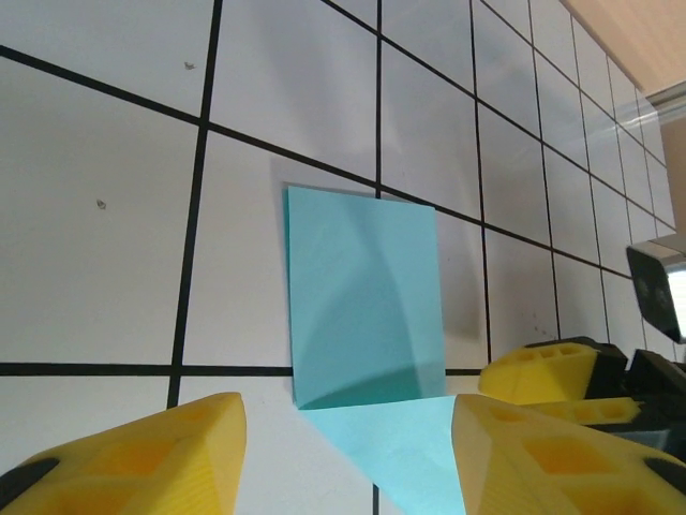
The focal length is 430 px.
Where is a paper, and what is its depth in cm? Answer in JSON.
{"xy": [368, 351], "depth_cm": 21.2}
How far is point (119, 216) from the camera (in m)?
0.151
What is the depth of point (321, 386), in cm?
19.1
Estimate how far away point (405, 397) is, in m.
0.223
